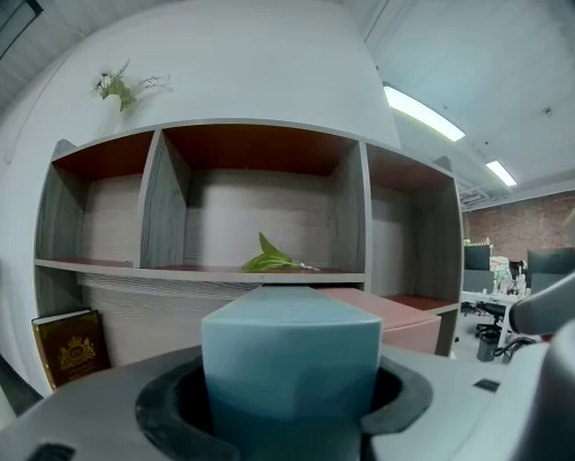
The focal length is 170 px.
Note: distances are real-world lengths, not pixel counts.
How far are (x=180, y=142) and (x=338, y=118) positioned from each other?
15.32 inches

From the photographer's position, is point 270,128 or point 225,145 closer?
point 270,128

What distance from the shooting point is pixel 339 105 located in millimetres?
430

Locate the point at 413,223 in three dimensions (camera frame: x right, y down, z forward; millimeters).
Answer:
(334, -29, 393)

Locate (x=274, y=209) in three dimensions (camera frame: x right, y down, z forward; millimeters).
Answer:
(-26, -43, 344)

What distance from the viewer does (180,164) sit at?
27.6 centimetres

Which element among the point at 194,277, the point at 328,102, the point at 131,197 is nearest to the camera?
the point at 194,277

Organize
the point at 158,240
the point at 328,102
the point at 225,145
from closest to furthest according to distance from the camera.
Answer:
1. the point at 158,240
2. the point at 225,145
3. the point at 328,102

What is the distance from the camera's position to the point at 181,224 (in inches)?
11.50

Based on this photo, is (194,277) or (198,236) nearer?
(194,277)

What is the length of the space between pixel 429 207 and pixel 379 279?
0.22 m

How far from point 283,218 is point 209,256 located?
16.6cm

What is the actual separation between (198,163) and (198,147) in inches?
2.16

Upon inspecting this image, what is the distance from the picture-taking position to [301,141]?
0.846ft

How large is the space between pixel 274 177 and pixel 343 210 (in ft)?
0.52

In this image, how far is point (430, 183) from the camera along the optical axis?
327mm

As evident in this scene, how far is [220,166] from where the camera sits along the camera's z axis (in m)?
0.33

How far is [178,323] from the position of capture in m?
0.27

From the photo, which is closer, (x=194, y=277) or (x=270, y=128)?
(x=194, y=277)

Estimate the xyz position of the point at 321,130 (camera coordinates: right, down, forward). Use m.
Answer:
(0.050, -0.148, 0.236)

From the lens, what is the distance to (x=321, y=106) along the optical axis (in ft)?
1.37

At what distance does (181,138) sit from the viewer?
0.762 feet

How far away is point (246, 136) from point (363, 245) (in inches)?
9.32
